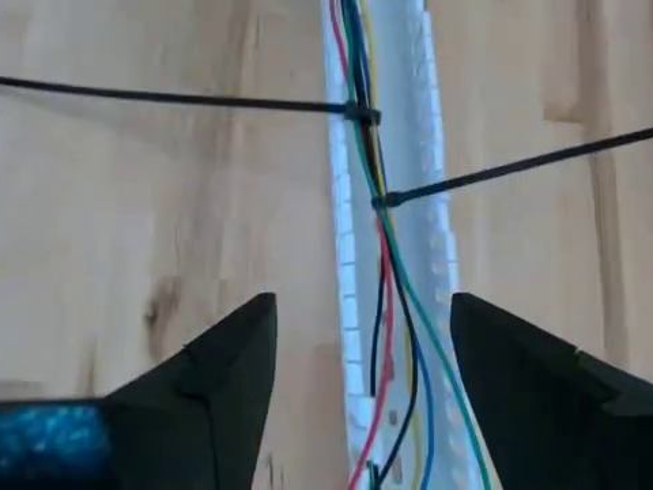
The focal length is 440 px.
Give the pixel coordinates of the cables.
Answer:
[388,285]

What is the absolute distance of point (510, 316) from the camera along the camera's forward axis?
91 millimetres

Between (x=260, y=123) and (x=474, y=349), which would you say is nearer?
(x=474, y=349)

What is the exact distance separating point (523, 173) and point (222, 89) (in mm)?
171

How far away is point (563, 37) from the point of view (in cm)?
25.5

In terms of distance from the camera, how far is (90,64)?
9.50 inches

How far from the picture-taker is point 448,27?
0.254m

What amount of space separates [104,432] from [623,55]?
1.046ft

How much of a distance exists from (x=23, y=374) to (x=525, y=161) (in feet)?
0.906

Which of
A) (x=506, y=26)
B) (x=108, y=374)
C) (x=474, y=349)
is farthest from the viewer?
(x=506, y=26)

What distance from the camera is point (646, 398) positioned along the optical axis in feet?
0.199

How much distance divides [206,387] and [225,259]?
0.166m

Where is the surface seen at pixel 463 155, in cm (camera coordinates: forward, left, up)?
(23.8, -7.5, 4.9)

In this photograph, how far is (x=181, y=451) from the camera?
0.163 feet

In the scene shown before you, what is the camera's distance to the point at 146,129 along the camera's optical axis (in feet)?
0.770

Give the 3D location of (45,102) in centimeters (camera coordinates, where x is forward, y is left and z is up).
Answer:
(23.6, 15.1, 7.7)

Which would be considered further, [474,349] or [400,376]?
[400,376]

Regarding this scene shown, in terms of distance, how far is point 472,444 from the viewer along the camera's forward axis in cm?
21.4

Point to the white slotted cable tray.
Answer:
(422, 259)
